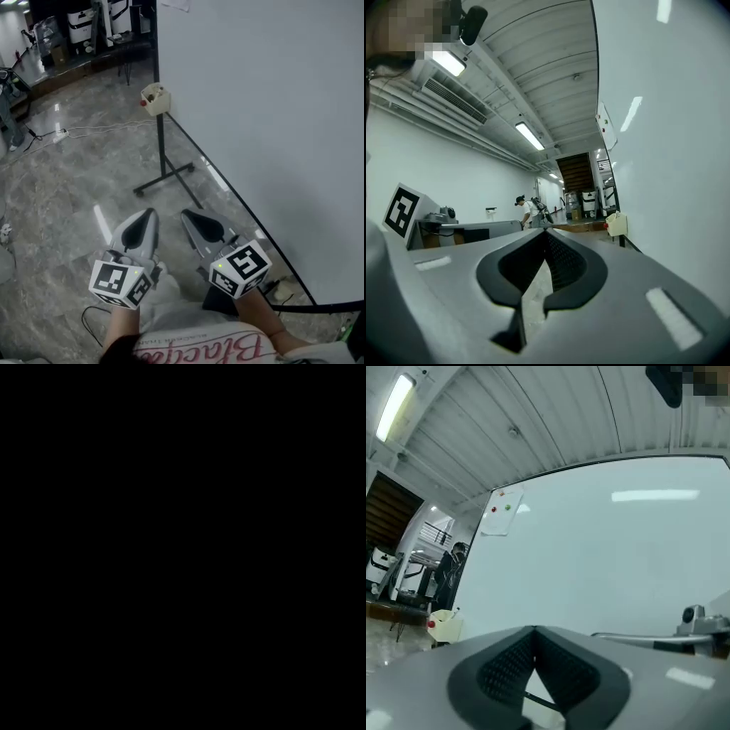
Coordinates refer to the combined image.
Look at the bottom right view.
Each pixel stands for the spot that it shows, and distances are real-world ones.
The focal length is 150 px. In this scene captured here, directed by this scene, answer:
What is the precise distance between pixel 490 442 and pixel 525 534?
5.720 ft

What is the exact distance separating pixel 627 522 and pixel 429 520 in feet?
14.822

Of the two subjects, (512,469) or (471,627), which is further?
(512,469)

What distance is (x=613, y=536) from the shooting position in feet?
1.341

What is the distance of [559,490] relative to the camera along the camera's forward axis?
578mm

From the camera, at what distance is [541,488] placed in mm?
629

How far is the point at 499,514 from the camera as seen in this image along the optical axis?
2.236 feet

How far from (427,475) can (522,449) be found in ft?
6.324

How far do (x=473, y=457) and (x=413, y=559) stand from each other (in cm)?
290.4

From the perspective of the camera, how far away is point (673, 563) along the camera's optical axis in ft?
1.024

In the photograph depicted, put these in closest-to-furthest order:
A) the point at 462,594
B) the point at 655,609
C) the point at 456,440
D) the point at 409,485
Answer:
the point at 655,609 < the point at 462,594 < the point at 456,440 < the point at 409,485

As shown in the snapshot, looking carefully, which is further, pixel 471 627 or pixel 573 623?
pixel 471 627

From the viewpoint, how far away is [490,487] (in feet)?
7.822

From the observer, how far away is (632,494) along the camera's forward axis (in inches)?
17.21

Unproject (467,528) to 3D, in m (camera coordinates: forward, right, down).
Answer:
(3.397, -1.982, -0.510)

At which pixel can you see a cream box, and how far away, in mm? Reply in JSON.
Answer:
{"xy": [445, 625], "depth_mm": 450}

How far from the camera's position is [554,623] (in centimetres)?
37.3

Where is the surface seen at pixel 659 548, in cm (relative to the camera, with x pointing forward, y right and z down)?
(34.2, 28.9, -0.3)
